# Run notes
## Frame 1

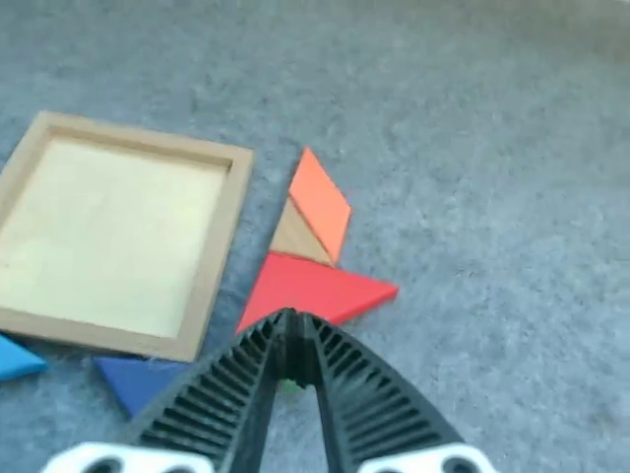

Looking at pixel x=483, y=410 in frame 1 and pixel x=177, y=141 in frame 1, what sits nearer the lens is pixel x=483, y=410 in frame 1.
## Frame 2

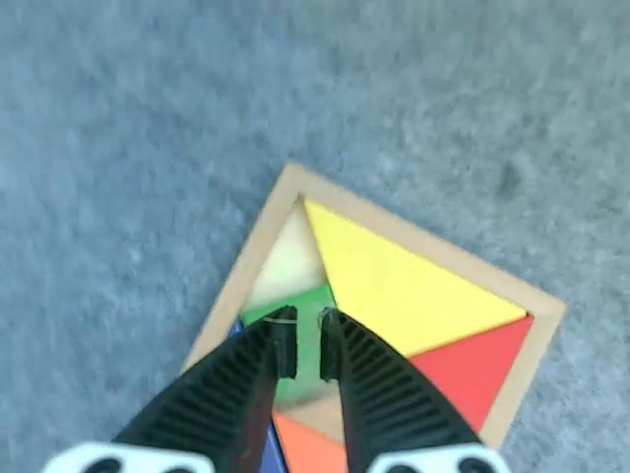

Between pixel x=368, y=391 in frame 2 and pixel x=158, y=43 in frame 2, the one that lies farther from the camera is pixel x=158, y=43 in frame 2.
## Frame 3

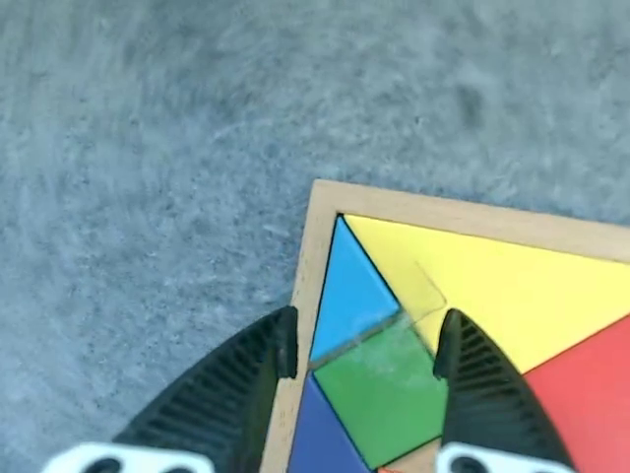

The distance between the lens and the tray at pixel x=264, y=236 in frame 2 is 0.172 metres.
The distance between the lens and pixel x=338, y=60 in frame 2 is 0.182 metres.
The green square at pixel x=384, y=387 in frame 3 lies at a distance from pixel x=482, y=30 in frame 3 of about 0.116 metres.
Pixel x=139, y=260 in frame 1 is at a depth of 0.219 metres.
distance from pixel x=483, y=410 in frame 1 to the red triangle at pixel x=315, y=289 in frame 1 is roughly 0.095 metres
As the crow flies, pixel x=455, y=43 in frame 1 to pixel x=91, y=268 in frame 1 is 0.284 metres.
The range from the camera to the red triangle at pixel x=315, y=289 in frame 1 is 0.212 metres.
